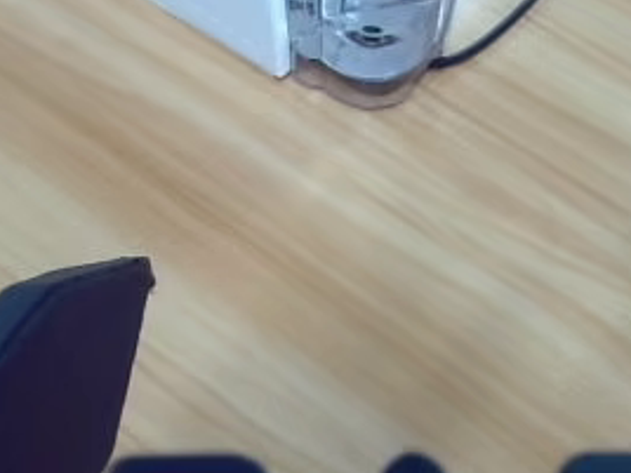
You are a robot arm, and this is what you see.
What's the camera depth reading for the point at (417, 427)? No need to be exact.

approx. 0.34 m

What's the distance to the point at (521, 344) from the camera position? No need to be exact.

approx. 0.35 m

Which is more close to camera, the point at (516, 45) or the point at (271, 307)?

the point at (271, 307)

Given the point at (36, 328) and the point at (297, 20), return the one closer to the camera.

the point at (36, 328)

How far back from the lens is the point at (220, 57)? No need to be exact.

approx. 0.45 m

For the log: distance between the point at (271, 307) and the point at (220, 57)? No need to be exact.

approx. 0.17 m

